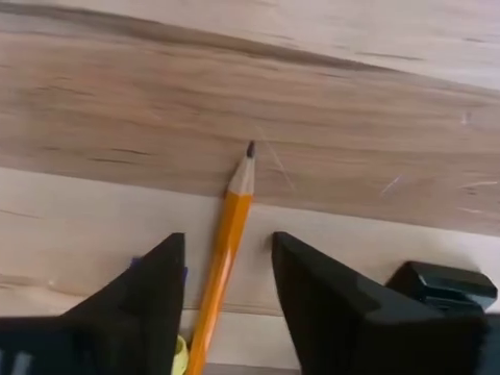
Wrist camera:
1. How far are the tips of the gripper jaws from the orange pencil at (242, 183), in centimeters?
~2.2 centimeters
